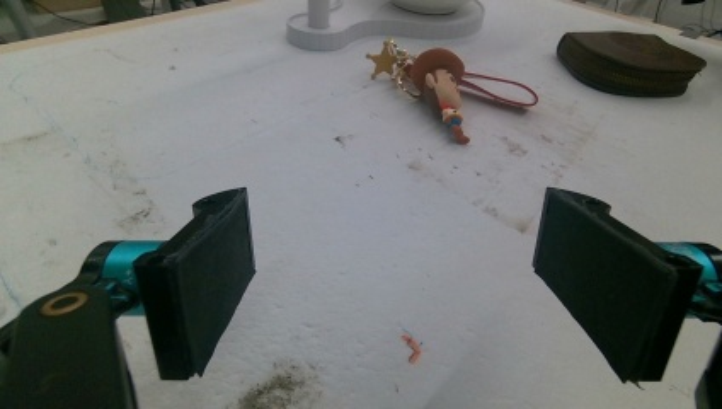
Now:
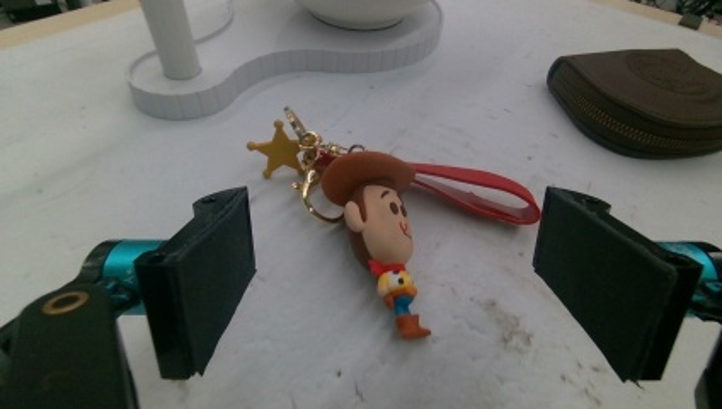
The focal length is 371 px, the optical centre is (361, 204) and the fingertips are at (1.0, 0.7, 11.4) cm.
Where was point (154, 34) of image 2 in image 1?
[308, 1]
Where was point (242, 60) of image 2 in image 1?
[353, 22]
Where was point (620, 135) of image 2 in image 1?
[602, 77]
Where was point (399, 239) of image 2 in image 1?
[454, 94]
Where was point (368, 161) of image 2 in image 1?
[439, 54]
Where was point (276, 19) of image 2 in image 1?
[371, 5]
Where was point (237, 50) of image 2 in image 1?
[349, 18]
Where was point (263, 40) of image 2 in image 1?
[364, 14]
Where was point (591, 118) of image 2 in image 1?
[585, 69]
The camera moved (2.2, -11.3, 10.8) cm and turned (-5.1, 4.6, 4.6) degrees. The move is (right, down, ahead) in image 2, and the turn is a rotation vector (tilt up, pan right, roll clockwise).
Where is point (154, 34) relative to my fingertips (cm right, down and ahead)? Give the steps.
In image 1: (308, 1)
Lens distortion: small
With the camera's turn undone = (308, 1) rotated by (5.1, -4.6, -4.6) degrees = (255, -42)
Disparity in x = 255 - 154 = 101 px
Pixels from centre = 255 - 361 = -106 px
Depth = (focal length * move right - pixels from centre * move ahead) / disparity = (371 * 2.2 - (-106) * 10.8) / 101 = (816.2 - (-1144.8)) / 101 = 1961 / 101 = 19.4 cm
Right of the camera ~ -11.0 cm
Down from the camera ~ -9.0 cm
From the fingertips = (right, down, depth) - fingertips = (-11.0, -9.0, 19.4) - (1.0, 0.7, 11.4) = (-12.0, -9.7, 8.0) cm
Between the fingers? no
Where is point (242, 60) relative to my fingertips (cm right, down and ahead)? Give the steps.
In image 1: (353, 22)
Lens distortion: small
With the camera's turn undone = (353, 22) rotated by (5.1, -4.6, -4.6) degrees = (305, -20)
Disparity in y = -20 - 60 = -80 px
Pixels from centre = -20 - 204 = -224 px
Depth = (focal length * move down - pixels from centre * move ahead) / disparity = (371 * (-11.3) - (-224) * 10.8) / (-80) = (-4192.3 - (-2419.2)) / (-80) = -1773.1 / (-80) = 22.2 cm
Right of the camera = (x - centre x) * depth / focal length = (242 - 361) * 22.2 / 371 = -7.1 cm
Down from the camera = (y - centre y) * depth / focal length = (60 - 204) * 22.2 / 371 = -8.6 cm
From the fingertips = (right, down, depth) - fingertips = (-7.1, -8.6, 22.2) - (1.0, 0.7, 11.4) = (-8.1, -9.3, 10.8) cm
Between the fingers? no
